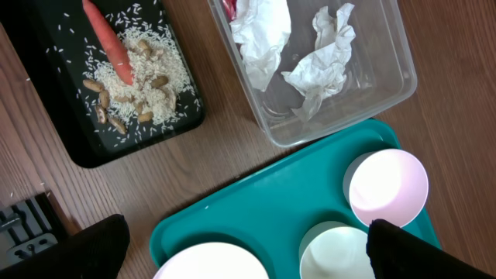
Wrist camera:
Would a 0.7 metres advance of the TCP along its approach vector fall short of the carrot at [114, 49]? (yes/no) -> No
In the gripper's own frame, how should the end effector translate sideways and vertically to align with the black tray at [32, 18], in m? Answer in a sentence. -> It's 0.286 metres to the left and 0.072 metres up.
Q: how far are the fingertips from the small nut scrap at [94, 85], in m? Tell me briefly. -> 0.343 metres in a straight line.
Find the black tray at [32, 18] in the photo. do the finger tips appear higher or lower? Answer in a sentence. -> The finger tips are lower in the photo.
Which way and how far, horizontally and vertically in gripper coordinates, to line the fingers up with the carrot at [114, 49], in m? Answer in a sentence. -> In the end effector's frame, pointing the fingers straight at the carrot at [114, 49] calls for a shift of 0.174 metres to the left and 0.036 metres up.
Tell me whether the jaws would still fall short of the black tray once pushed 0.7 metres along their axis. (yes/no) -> No
